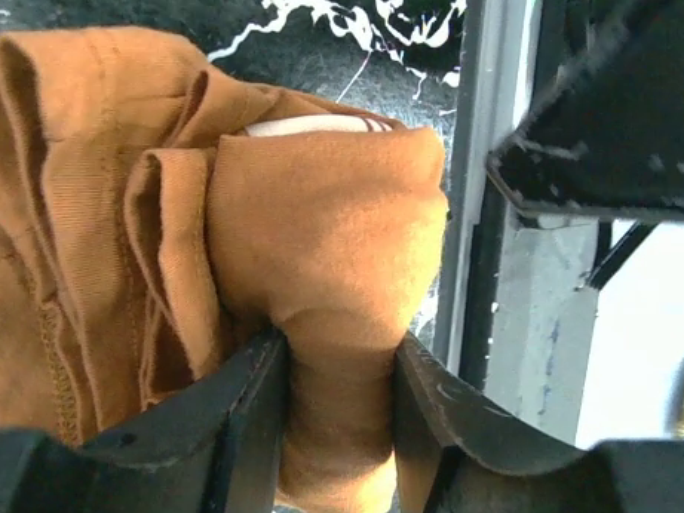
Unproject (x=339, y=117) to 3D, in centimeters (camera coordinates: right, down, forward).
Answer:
(-0.1, -2.9, 12.0)

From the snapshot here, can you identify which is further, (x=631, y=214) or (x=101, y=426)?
(x=101, y=426)

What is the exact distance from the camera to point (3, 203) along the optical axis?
103 millimetres

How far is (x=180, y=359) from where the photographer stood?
0.12 m

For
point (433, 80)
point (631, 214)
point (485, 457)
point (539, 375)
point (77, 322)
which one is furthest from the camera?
point (539, 375)

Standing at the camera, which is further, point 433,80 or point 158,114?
point 433,80

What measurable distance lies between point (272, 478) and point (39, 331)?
57 mm

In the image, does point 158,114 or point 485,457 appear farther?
point 158,114

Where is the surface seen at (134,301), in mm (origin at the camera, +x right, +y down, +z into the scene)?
(-41, 9, 114)

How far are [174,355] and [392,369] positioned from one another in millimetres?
46

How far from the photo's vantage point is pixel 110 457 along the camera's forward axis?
65 millimetres

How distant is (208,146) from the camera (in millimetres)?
120

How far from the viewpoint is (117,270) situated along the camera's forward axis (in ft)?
0.36

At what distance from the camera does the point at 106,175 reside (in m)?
0.10

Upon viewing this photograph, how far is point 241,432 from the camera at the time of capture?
8.9 cm

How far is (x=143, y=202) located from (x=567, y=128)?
0.07m

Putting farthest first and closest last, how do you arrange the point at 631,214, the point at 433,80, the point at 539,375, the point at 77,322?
the point at 539,375
the point at 433,80
the point at 77,322
the point at 631,214

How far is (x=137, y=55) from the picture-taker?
10.4 centimetres

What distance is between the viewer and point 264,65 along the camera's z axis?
0.15m

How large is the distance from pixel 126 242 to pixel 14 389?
39 millimetres

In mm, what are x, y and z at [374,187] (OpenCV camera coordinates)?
(6, -13, 110)

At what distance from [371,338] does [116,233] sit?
0.05 m

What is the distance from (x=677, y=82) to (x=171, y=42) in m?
0.09
